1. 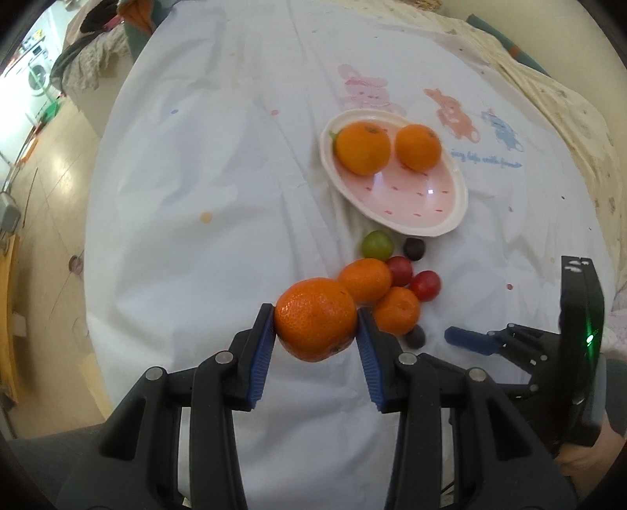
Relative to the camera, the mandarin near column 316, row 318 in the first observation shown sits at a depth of 4.0 in.
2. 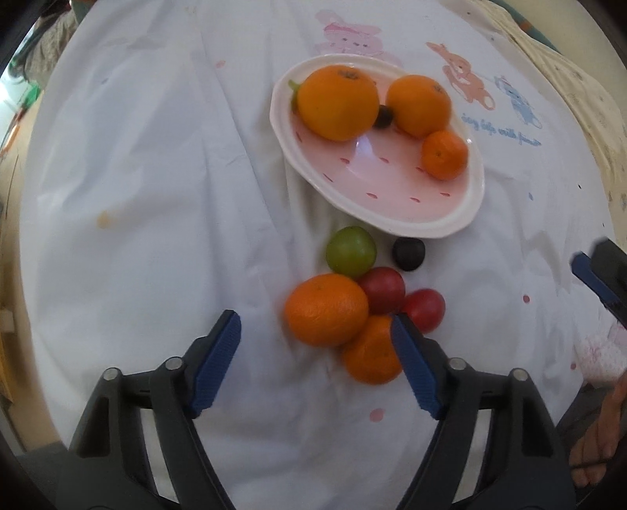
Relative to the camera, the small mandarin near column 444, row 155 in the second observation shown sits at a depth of 6.4 in.
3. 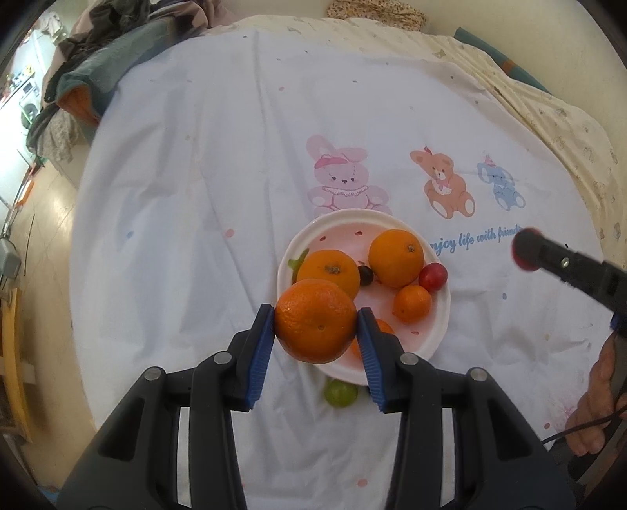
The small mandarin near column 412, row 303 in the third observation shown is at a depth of 9.1 in.
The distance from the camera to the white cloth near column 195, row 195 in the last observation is 10.6 in.
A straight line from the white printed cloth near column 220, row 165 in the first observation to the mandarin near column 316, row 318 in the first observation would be 7.3 in long.
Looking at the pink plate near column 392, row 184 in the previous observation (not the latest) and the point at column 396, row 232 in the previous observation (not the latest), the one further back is the pink plate near column 392, row 184 in the previous observation (not the latest).
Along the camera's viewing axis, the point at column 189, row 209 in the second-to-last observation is 5.1 in out.
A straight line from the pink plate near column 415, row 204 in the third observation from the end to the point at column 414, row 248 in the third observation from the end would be 2.8 in long.
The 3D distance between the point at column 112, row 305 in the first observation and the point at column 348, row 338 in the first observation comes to 8.0 in.
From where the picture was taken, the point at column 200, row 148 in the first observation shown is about 8.6 in away.
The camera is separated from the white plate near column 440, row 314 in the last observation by 9.6 in.
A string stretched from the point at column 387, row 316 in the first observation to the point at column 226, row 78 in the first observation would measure 14.6 in.
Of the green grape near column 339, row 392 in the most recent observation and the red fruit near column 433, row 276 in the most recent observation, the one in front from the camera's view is the green grape.
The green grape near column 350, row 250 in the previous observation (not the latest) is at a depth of 5.6 in.
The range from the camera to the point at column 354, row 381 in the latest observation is 7.8 in.
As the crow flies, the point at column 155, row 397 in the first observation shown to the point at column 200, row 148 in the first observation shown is 9.4 in.
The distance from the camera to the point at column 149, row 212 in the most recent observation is 9.8 in.
